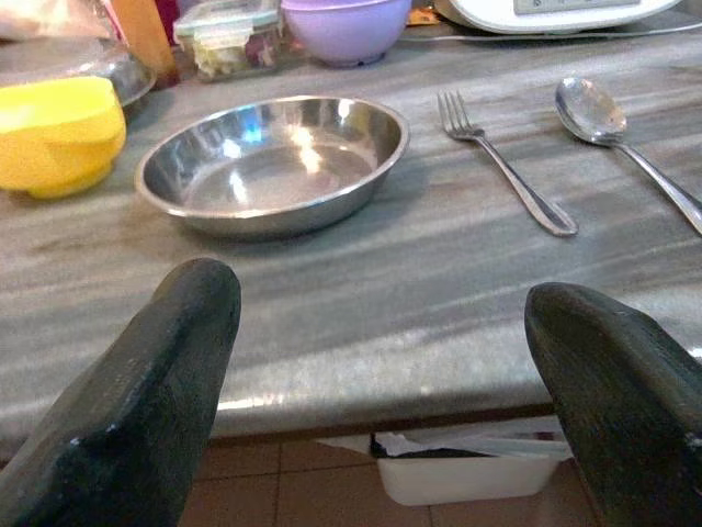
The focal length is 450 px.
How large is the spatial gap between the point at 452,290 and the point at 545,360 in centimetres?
11.3

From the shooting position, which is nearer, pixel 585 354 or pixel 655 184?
pixel 585 354

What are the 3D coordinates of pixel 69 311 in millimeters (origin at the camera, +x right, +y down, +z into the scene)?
(-140, 25, 219)

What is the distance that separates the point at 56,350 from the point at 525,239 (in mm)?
230

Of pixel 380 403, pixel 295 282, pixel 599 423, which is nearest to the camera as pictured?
pixel 599 423

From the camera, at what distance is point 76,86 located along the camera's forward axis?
0.33 meters

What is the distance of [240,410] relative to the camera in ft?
0.55

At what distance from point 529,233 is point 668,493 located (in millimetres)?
185

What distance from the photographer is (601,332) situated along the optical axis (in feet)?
0.25

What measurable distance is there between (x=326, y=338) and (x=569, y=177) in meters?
0.18

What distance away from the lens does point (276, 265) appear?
9.18 inches

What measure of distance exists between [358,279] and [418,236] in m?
0.04

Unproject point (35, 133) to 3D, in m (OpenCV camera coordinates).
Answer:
(-0.196, -0.079, 0.273)

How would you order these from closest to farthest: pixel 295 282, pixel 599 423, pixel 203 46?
1. pixel 599 423
2. pixel 295 282
3. pixel 203 46

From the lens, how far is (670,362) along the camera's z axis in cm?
6.5

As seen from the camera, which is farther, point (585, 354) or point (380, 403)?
point (380, 403)

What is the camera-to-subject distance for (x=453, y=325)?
7.40 inches

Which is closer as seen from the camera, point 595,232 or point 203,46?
point 595,232

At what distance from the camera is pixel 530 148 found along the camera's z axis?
303mm

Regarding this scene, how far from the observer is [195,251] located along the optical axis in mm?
248

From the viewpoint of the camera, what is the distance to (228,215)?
0.21 meters

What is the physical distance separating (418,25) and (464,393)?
1.820 ft

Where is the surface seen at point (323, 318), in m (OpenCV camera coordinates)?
(-0.014, 0.026, 0.199)
